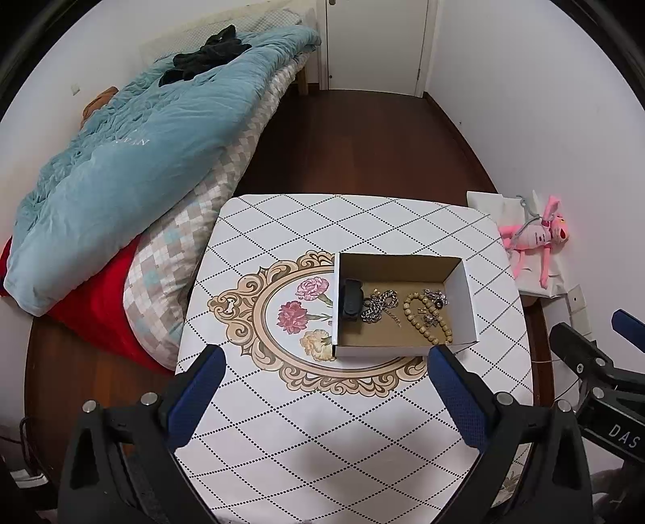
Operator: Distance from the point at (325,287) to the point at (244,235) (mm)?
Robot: 172 millimetres
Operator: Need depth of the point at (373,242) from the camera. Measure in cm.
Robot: 39.5 centimetres
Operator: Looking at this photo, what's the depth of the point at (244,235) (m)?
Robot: 0.407 metres
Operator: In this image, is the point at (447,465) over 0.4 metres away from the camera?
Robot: No
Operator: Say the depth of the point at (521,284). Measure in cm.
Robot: 60.5 centimetres
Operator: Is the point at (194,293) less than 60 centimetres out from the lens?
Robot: Yes
